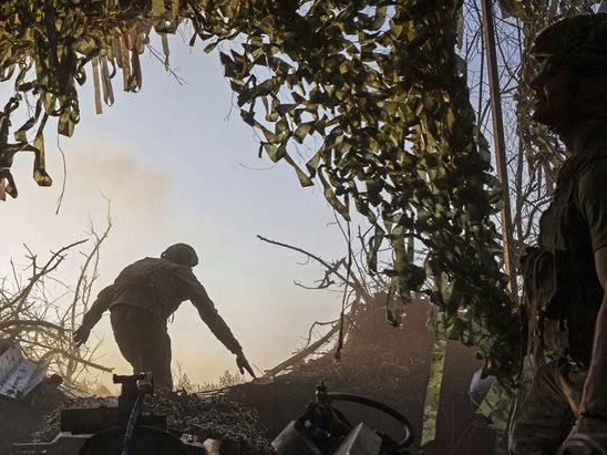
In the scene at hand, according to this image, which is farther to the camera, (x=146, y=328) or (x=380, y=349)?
(x=380, y=349)

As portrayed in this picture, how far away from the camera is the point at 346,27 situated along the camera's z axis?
4093 mm

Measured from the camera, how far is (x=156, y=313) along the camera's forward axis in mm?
8895

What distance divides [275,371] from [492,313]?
7566mm

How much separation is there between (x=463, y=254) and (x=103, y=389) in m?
9.86

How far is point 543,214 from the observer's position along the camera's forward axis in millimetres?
3143

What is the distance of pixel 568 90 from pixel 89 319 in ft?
23.2

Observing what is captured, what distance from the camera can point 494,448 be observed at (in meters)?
8.35

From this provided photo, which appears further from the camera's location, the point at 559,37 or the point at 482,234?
the point at 482,234

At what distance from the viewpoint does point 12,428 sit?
8.45 m

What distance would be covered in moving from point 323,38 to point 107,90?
5.31 ft

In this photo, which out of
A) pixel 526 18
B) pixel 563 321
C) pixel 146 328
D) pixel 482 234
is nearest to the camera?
pixel 563 321

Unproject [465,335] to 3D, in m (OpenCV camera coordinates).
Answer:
(0.79, 0.55, 4.03)

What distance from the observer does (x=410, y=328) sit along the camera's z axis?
1211cm

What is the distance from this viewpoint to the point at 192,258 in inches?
380

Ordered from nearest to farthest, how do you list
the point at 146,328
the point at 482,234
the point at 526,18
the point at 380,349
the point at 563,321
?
the point at 563,321 < the point at 482,234 < the point at 526,18 < the point at 146,328 < the point at 380,349

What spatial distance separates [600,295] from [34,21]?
9.37ft

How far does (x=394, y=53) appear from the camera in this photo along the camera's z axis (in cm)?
404

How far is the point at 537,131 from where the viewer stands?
5402 millimetres

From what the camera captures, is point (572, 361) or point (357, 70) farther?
point (357, 70)

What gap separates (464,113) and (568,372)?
1.54 meters

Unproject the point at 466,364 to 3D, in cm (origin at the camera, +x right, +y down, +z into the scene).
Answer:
(198, 171, 997)

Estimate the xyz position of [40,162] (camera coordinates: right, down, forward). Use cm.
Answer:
(-130, -33, 376)
